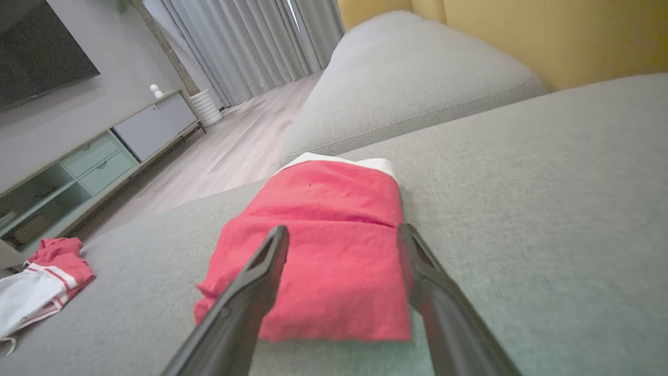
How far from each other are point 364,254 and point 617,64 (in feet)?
1.685

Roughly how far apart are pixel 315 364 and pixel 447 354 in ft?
0.383

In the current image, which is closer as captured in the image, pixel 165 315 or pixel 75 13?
pixel 165 315

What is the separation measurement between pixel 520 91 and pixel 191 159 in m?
2.438

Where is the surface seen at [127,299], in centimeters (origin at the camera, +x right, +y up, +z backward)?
(-22.4, -12.0, -27.7)

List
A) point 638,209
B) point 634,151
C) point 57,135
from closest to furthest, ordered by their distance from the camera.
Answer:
point 638,209 < point 634,151 < point 57,135

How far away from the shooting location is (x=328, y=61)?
3.435 m

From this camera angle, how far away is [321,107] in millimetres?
673

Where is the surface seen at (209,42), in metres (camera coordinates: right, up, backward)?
(-1.557, 1.823, -3.486)

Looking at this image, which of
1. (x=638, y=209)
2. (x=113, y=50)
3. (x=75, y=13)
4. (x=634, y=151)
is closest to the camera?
(x=638, y=209)

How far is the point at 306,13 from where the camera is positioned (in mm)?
3203

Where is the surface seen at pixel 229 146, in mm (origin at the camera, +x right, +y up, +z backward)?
(-844, 333, -2198)

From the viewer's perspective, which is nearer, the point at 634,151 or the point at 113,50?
the point at 634,151

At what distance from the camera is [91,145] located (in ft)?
6.126

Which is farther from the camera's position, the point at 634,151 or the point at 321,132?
the point at 321,132

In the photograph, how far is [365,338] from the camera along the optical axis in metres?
0.136

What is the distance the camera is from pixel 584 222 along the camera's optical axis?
6.36 inches

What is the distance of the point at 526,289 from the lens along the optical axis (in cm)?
14.2

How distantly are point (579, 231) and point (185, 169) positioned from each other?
2.408 m

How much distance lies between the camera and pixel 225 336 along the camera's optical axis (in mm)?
61

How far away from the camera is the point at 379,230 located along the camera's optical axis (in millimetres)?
171

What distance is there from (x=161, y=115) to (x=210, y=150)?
24.82 inches

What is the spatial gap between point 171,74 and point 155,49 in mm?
269
